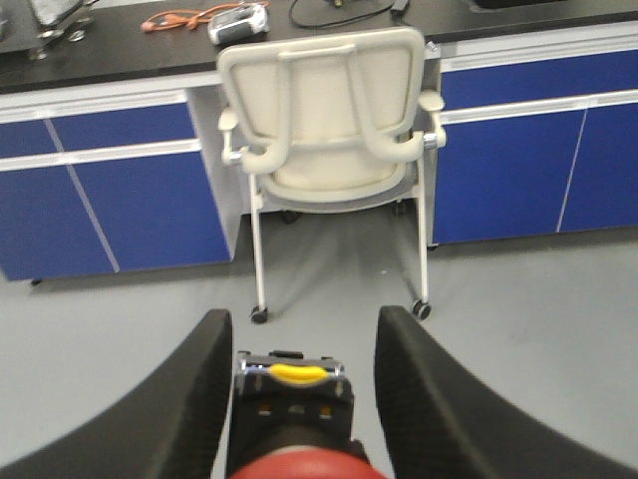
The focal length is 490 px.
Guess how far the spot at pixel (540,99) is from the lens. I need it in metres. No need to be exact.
1.3 m
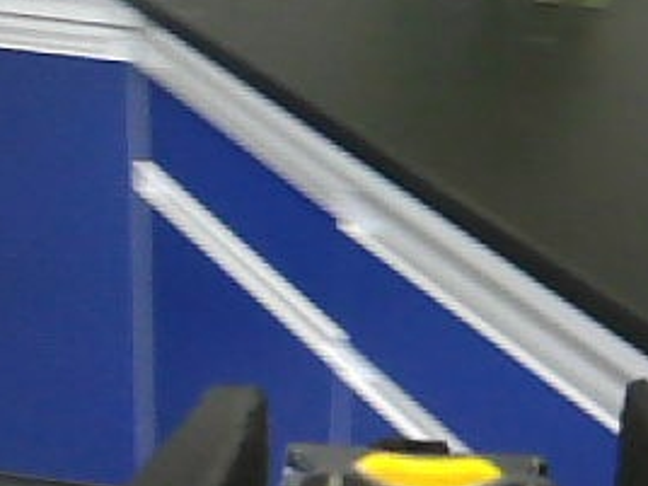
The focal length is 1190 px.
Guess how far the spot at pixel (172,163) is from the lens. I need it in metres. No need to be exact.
1.2 m
